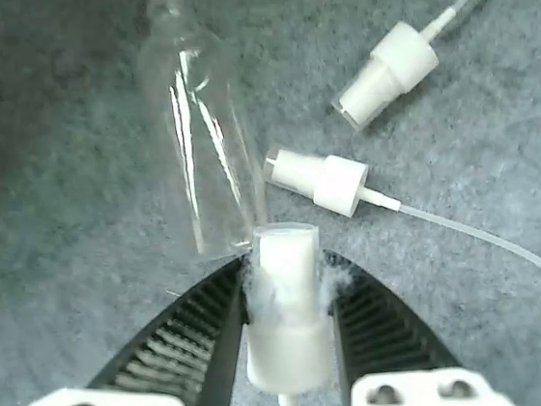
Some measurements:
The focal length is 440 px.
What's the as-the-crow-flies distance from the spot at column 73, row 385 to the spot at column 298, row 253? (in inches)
It's about 6.8 inches.

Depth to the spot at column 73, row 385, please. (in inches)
Maybe 9.0 inches.

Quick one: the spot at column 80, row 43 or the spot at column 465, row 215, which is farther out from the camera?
The spot at column 80, row 43 sits farther back.

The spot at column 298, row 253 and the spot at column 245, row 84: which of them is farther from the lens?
The spot at column 245, row 84, it's more distant.

